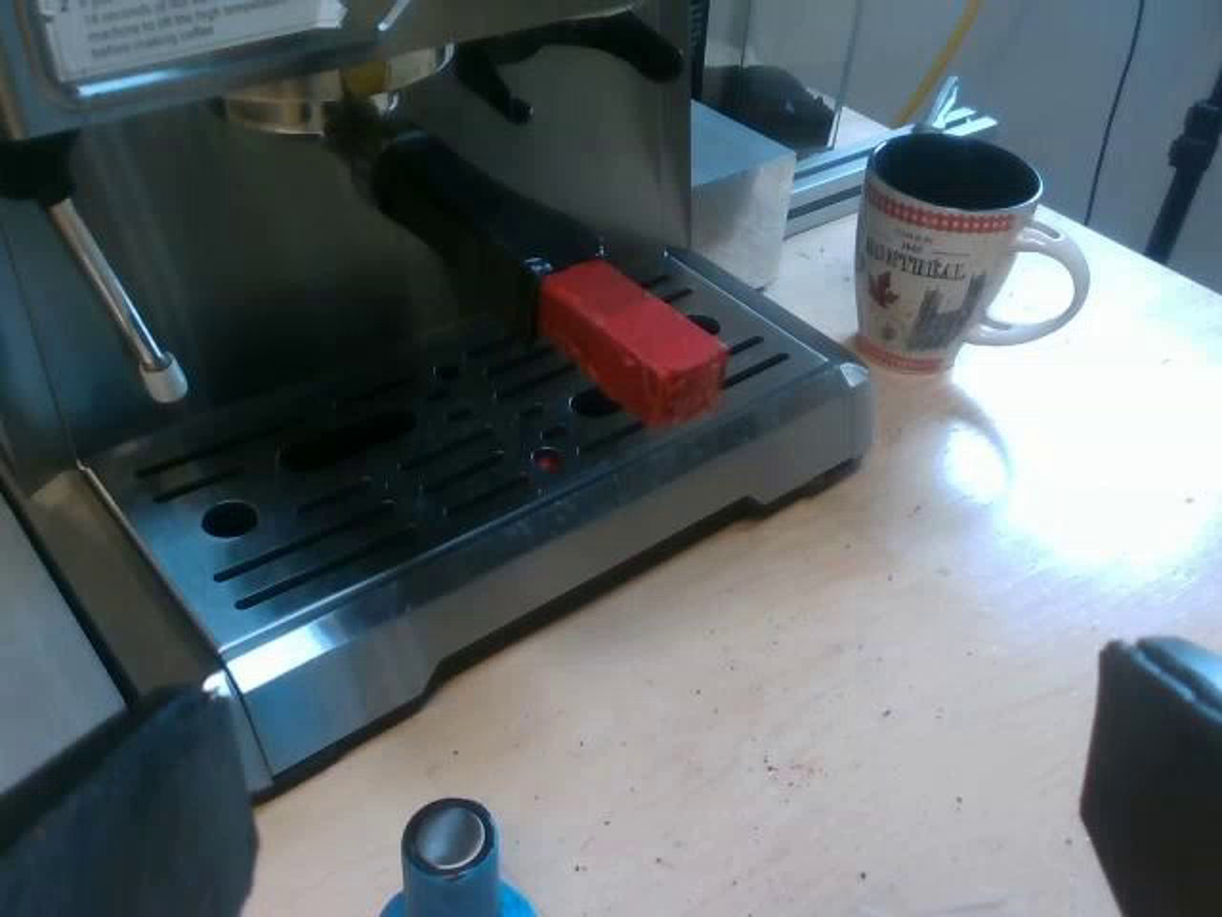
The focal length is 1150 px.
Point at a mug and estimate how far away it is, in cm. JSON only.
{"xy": [946, 260], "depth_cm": 54.5}
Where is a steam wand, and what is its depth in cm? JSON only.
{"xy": [115, 306], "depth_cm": 38.4}
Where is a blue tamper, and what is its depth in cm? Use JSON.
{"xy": [449, 860], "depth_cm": 29.6}
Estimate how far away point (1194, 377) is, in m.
0.613
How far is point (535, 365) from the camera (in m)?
0.478
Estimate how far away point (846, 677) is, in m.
0.439
